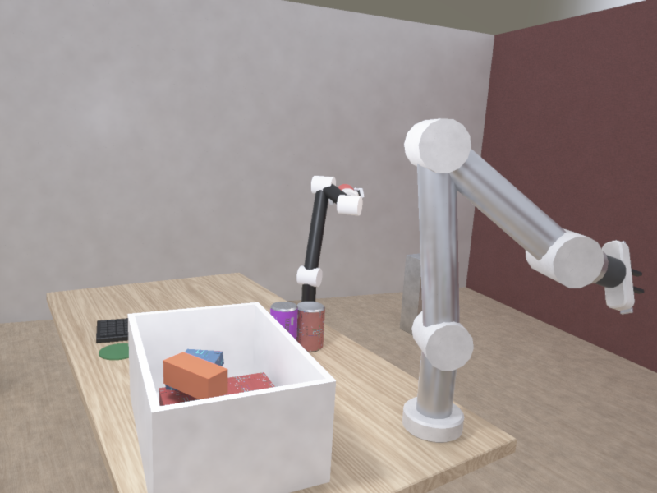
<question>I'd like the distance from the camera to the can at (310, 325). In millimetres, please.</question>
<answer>1249mm.</answer>
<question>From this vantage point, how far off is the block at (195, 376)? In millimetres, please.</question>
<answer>810mm.</answer>
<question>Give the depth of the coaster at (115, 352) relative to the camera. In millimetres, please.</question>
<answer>1200mm.</answer>
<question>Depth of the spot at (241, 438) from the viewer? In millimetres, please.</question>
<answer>712mm.</answer>
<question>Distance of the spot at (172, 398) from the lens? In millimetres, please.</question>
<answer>870mm.</answer>
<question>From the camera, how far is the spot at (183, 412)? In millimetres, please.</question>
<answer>667mm.</answer>
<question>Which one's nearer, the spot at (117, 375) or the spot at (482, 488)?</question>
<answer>The spot at (117, 375).</answer>
